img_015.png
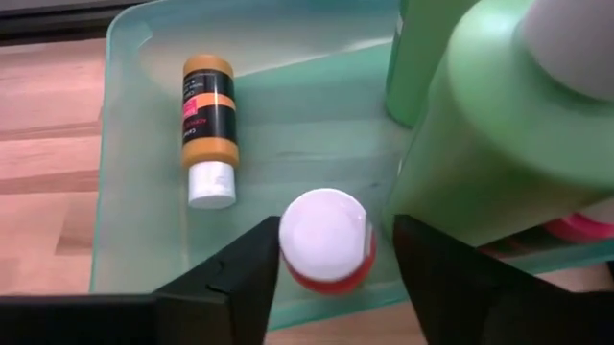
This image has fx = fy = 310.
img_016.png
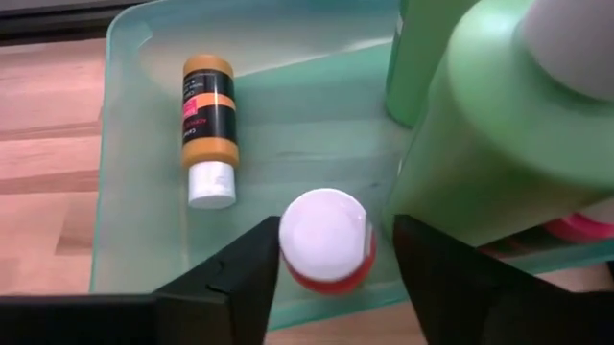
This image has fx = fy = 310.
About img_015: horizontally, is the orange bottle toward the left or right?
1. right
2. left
2
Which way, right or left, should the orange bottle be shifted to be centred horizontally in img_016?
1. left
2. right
2
